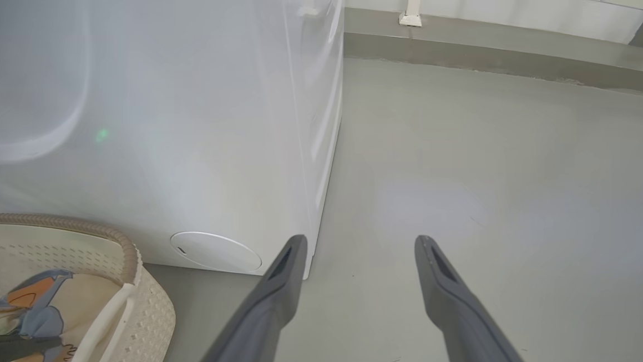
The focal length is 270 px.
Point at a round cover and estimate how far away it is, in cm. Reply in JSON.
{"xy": [216, 252], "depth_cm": 31.2}
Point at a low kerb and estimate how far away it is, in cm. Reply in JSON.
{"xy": [495, 54], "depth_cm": 78.0}
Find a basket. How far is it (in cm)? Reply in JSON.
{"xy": [147, 316], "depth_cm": 26.4}
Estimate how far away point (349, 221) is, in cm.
44.6
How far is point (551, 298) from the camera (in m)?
0.374
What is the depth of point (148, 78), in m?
0.151
